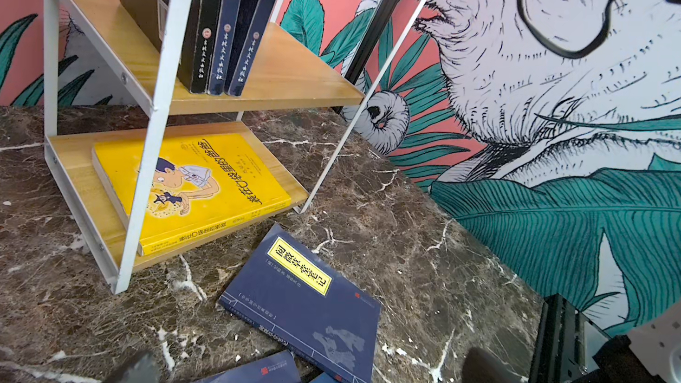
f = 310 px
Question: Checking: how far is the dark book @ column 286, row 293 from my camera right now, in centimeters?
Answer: 38.4 cm

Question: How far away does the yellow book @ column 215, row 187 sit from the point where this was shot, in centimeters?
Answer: 40.6 cm

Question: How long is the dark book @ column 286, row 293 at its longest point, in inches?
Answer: 7.3 in

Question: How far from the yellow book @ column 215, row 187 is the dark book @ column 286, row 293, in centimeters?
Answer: 15.5 cm

